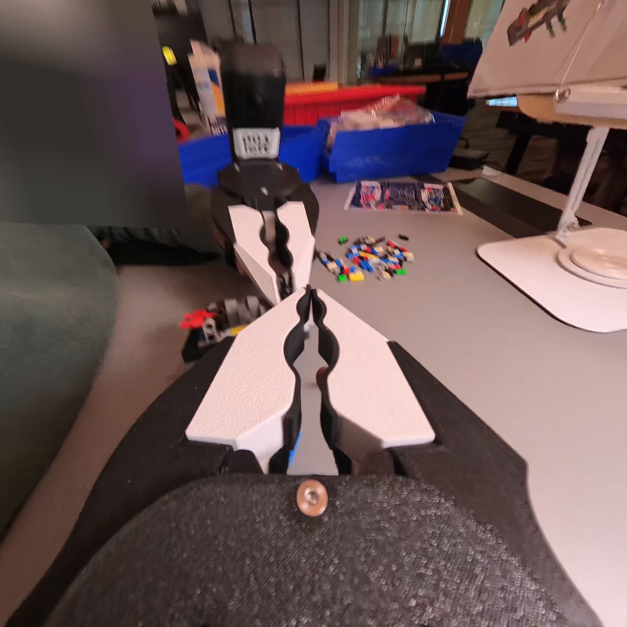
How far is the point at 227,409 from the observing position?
0.07 metres

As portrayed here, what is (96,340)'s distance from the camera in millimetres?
251

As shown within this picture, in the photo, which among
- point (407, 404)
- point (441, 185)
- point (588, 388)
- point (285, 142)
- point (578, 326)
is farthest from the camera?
point (441, 185)

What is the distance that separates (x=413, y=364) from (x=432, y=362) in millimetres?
163

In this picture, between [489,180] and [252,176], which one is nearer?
[252,176]

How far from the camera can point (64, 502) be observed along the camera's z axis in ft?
0.54

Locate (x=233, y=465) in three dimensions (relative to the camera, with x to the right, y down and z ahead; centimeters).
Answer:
(-1.8, 3.4, 5.8)

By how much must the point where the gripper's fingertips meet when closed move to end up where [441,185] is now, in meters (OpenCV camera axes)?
(0.271, -0.256, 0.403)

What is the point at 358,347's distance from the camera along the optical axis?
0.09 metres

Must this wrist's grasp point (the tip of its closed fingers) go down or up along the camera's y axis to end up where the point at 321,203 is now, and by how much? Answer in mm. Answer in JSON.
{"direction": "up", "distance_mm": 200}

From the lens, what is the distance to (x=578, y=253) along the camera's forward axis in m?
0.32

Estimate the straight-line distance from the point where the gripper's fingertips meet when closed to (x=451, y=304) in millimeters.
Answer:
197

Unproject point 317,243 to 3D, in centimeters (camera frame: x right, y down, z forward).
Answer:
(0.6, -10.6, 40.0)

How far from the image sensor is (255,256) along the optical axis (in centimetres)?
19.7

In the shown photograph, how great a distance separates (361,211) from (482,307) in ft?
0.93

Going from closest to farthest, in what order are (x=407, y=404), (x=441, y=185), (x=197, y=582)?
(x=197, y=582), (x=407, y=404), (x=441, y=185)

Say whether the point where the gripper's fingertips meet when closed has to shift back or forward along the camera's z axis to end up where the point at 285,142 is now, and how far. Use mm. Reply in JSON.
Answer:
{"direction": "forward", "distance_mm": 322}

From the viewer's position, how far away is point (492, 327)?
256 mm

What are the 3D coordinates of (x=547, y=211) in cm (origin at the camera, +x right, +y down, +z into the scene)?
(38.8, -16.8, 43.5)

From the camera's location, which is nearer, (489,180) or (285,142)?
(285,142)

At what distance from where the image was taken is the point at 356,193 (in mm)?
548

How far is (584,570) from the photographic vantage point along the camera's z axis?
0.13 meters

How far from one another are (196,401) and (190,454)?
0.049ft

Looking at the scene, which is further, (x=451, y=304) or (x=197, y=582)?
(x=451, y=304)

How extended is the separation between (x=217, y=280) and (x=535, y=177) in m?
2.92

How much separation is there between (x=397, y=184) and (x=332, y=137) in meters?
0.20
